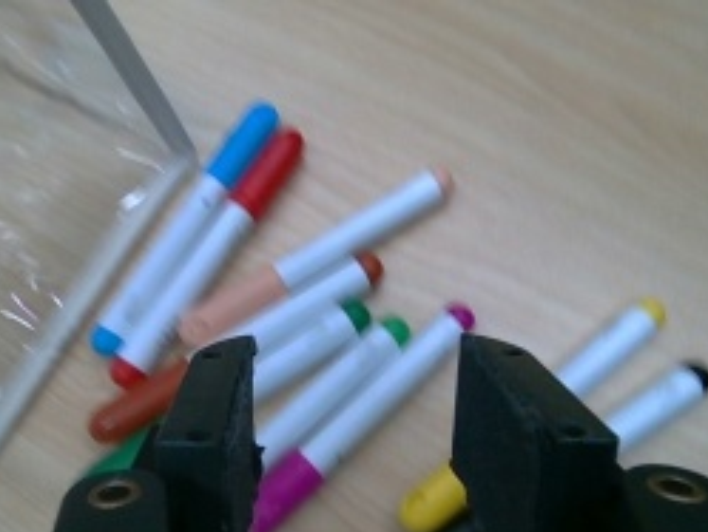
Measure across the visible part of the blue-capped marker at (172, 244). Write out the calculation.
Physical size ≈ 13.4 cm
Opposite edges: (97, 351), (272, 106)
Apparent size = √((272 − 97)² + (351 − 106)²) = 301 px
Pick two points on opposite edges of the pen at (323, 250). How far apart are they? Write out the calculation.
Physical size ≈ 13.5 cm
Opposite edges: (179, 336), (449, 177)
Apparent size = √((449 − 179)² + (336 − 177)²) = 313 px
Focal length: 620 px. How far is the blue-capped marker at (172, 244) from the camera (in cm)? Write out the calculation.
Depth = focal length × physical size ÷ apparent size = 620 × 13.4 ÷ 301 = 27.6 cm
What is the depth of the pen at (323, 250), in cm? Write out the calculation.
Depth = focal length × physical size ÷ apparent size = 620 × 13.5 ÷ 313 = 26.7 cm
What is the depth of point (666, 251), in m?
0.268
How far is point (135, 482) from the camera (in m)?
0.073
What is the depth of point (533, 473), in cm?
7.3
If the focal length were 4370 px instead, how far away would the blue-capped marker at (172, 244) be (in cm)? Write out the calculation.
Depth = focal length × physical size ÷ apparent size = 4370 × 13.4 ÷ 301 = 194.5 cm
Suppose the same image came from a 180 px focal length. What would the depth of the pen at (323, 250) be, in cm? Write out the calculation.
Depth = focal length × physical size ÷ apparent size = 180 × 13.5 ÷ 313 = 7.8 cm
